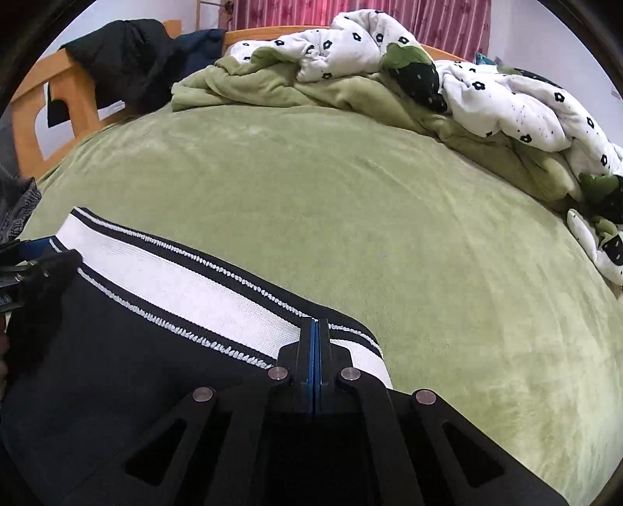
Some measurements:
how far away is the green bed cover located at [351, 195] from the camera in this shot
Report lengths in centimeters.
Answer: ~24.2cm
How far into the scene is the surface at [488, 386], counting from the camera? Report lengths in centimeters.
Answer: ~12.2cm
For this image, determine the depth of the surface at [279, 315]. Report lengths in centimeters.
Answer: ~12.7cm
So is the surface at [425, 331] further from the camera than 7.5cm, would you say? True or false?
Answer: true
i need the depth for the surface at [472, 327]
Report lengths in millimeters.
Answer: ~154mm
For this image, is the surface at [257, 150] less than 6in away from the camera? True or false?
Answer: false
